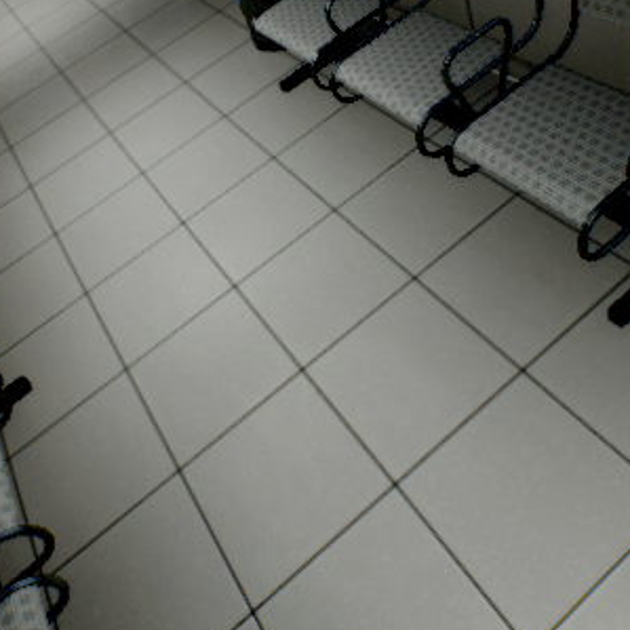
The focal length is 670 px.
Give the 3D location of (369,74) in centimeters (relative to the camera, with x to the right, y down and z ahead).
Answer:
(20, -89, 235)

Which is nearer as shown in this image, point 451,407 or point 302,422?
point 451,407

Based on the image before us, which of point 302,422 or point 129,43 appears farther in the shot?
point 129,43

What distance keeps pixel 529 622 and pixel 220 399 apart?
44.2 inches

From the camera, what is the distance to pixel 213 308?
2.61 m

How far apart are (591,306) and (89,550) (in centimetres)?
171

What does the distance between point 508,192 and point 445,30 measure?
2.12 ft

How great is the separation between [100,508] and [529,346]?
145cm

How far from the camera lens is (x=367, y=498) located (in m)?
2.03

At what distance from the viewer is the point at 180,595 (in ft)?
6.79

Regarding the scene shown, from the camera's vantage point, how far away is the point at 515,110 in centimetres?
202

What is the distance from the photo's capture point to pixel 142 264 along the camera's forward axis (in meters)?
2.88

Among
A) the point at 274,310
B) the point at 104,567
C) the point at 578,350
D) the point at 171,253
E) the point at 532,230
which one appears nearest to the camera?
the point at 578,350

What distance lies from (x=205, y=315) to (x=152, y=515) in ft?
2.37

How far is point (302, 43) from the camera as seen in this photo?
2621 mm

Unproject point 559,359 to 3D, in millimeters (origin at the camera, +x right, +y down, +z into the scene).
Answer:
(723, 112, 2060)

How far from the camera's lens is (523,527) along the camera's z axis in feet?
6.11

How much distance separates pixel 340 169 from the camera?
2.81m

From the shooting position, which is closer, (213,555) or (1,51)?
(213,555)

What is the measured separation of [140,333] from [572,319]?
1568 mm

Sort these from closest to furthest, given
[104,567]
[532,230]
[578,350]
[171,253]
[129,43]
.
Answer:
[578,350], [104,567], [532,230], [171,253], [129,43]

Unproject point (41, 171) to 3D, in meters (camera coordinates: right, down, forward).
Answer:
(-1.48, -0.79, 3.56)

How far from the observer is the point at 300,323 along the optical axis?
96.1 inches
